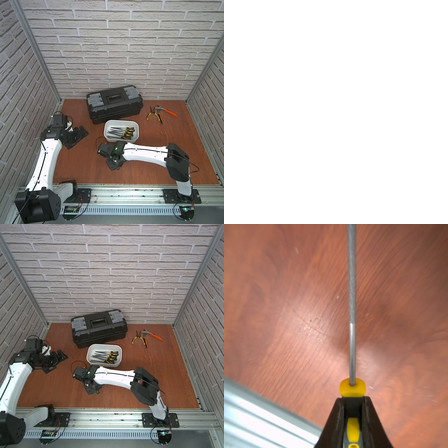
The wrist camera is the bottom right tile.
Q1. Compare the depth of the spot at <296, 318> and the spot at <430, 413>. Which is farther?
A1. spot at <430, 413>

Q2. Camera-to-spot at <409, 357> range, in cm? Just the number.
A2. 12.8

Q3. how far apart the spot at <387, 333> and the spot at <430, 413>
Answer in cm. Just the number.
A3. 12.5

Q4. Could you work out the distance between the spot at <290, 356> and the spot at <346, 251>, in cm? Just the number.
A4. 11.1

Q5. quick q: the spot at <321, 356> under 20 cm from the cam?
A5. yes

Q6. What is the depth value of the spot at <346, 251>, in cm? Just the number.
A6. 10.5

